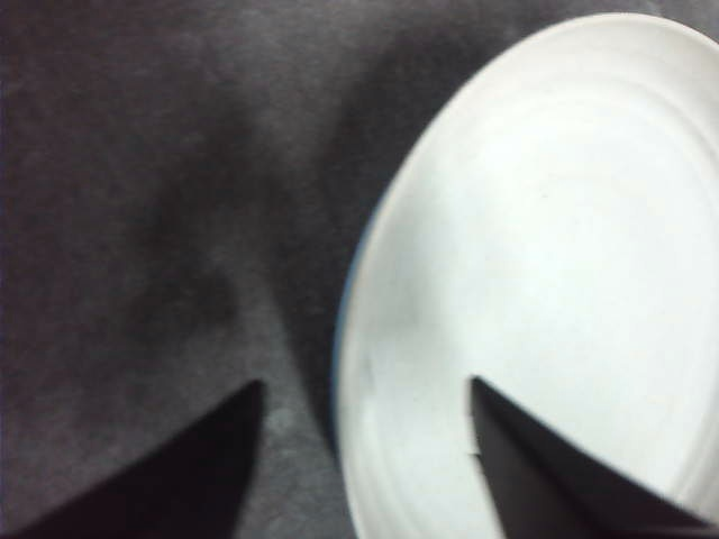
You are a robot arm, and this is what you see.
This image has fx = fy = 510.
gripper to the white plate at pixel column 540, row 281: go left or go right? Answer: right
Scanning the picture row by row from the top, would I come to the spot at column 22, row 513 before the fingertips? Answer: no
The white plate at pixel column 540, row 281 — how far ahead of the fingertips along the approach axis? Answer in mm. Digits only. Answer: 33
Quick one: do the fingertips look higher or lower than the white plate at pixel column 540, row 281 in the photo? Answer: lower
